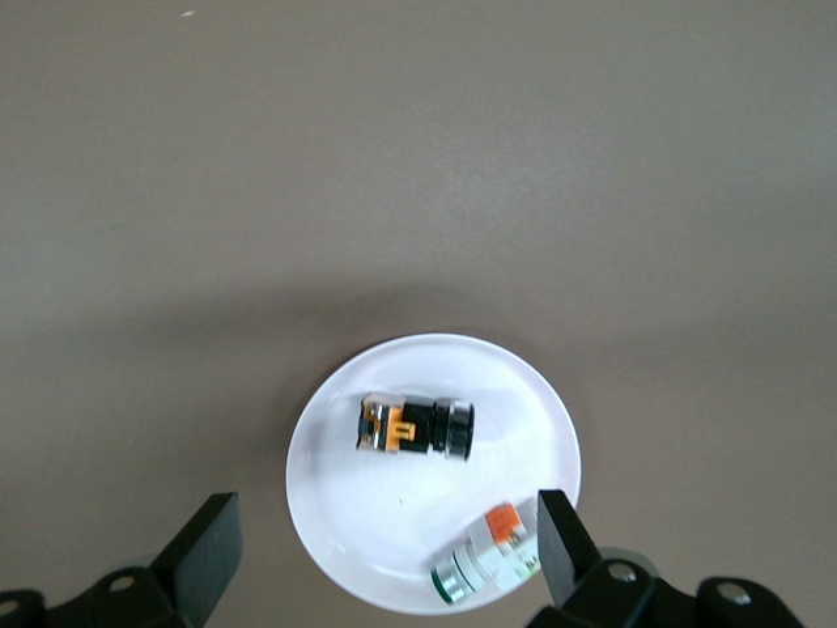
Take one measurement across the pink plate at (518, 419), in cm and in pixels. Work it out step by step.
Real size ≈ 18.4 cm
Opposite edges: (359, 597), (502, 348)
Size in the image = √((502 − 359)² + (597 − 348)²) = 287 px
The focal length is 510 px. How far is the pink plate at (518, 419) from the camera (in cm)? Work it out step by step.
Distance from the camera = focal length × real size ÷ size in the image = 510 × 18.4 ÷ 287 = 32.7 cm
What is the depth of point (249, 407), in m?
0.320
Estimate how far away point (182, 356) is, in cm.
31.3
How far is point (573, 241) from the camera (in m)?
0.319
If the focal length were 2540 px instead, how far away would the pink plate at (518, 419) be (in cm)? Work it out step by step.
Distance from the camera = focal length × real size ÷ size in the image = 2540 × 18.4 ÷ 287 = 162.8 cm
